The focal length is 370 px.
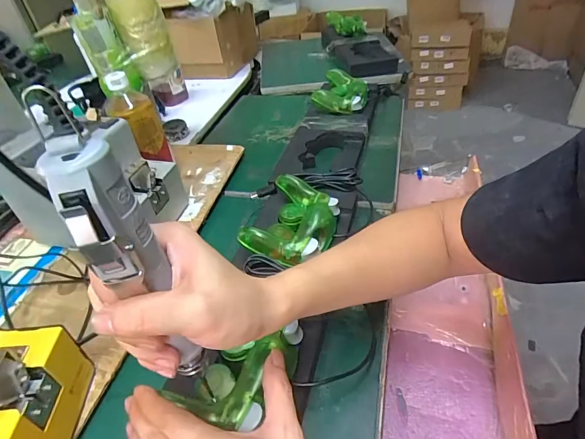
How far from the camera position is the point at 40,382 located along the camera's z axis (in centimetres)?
30.6

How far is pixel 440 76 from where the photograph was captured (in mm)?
2303

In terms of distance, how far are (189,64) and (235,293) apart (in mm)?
942

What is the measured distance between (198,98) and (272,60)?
33.1cm

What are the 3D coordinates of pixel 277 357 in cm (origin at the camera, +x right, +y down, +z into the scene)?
(-1.2, 11.4, 30.4)

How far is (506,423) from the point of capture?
39.5 cm

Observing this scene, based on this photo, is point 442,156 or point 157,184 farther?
point 442,156

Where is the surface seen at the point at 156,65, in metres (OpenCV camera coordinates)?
(-0.244, -0.276, 0.661)

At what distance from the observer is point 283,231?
0.472 metres

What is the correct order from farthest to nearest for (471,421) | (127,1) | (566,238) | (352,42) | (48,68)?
(48,68)
(352,42)
(127,1)
(471,421)
(566,238)

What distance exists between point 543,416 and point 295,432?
3.475 feet

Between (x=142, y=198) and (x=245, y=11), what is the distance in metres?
0.769

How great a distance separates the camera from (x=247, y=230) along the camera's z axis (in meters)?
0.436

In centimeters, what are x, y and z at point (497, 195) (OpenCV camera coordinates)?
(17.5, -2.1, 31.5)

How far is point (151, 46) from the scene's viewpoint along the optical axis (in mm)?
645

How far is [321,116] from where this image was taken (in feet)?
2.420

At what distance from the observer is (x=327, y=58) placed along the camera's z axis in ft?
3.535

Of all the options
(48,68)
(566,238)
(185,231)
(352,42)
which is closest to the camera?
(185,231)

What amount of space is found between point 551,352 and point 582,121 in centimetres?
164.5

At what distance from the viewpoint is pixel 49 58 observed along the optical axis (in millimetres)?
1288

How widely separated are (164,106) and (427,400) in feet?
2.729

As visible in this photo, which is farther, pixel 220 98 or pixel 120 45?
pixel 220 98

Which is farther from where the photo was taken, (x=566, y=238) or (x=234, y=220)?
(x=234, y=220)
